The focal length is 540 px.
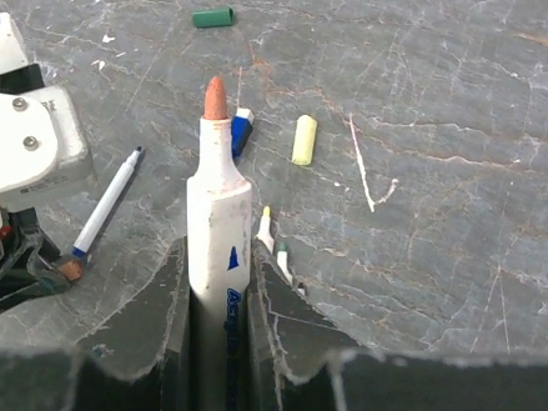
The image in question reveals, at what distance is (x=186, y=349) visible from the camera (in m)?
0.092

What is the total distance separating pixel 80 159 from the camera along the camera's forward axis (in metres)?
0.204

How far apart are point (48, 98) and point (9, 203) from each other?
45 mm

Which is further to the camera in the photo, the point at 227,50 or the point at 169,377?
the point at 227,50

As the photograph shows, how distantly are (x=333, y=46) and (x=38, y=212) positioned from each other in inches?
9.45

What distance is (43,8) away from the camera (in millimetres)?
453

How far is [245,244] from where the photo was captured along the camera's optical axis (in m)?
0.107

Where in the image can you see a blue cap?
(241, 129)

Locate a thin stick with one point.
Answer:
[362, 155]

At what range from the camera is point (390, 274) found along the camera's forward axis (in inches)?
12.36

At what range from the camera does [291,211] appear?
13.34 inches

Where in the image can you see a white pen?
(220, 206)

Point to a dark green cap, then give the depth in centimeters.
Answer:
(211,16), 39.7 centimeters

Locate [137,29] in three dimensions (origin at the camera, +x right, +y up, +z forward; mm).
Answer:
(-109, 141, 420)

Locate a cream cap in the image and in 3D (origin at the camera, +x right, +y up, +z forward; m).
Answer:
(305, 138), at (0.019, 0.043, 0.346)

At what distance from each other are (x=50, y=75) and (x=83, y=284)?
0.182m

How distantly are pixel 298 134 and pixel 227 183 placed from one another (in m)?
0.251

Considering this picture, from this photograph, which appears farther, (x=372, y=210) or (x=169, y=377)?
(x=372, y=210)

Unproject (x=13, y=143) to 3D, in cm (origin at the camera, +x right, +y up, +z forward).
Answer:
(-9.9, 2.4, 19.7)

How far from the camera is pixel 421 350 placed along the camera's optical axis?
0.296 metres

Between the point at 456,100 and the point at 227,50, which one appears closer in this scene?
the point at 456,100

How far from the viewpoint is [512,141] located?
0.328 metres
